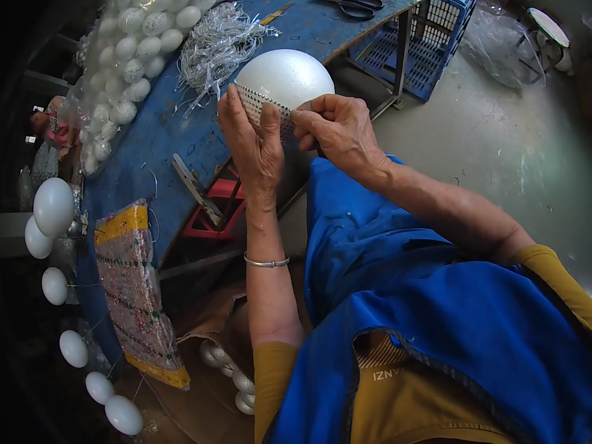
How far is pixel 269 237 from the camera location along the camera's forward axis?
280 mm

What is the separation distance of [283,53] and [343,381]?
0.365m

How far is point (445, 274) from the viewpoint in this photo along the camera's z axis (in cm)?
18.7

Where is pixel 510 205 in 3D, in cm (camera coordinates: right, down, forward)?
(106.0, -8.3, 75.3)

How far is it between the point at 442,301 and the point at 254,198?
0.753 feet

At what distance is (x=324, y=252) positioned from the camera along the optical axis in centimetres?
46.2

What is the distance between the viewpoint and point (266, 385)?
0.214 metres

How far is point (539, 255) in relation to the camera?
0.126 metres

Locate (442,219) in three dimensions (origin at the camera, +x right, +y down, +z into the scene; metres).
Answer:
(0.167, -0.002, 0.222)

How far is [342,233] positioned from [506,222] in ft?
1.053

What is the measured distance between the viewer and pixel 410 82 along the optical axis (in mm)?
889

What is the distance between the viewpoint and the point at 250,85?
22.9 centimetres

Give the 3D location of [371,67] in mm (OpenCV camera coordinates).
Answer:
(362, -819, 943)

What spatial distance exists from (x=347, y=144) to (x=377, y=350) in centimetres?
19.7

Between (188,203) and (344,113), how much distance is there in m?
0.393

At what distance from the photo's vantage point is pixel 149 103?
548 millimetres

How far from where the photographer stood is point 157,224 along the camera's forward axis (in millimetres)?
507

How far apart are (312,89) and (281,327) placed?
31.0 cm
